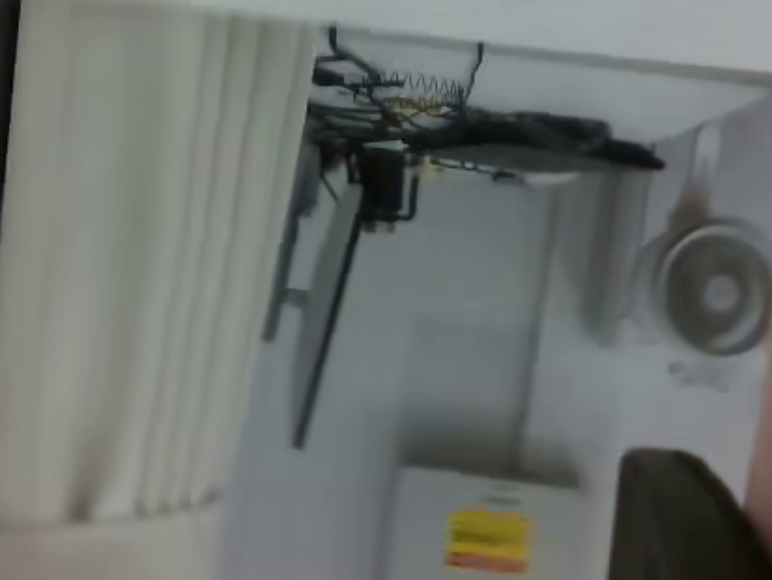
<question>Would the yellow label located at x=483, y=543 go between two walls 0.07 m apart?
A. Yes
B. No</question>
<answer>B. No</answer>
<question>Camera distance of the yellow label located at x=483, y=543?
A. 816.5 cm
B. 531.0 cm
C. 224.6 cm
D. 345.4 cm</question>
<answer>C. 224.6 cm</answer>
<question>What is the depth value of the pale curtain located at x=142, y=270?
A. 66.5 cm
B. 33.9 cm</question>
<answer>A. 66.5 cm</answer>
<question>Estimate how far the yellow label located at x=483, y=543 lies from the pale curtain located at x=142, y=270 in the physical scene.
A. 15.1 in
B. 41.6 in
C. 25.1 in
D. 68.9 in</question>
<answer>D. 68.9 in</answer>
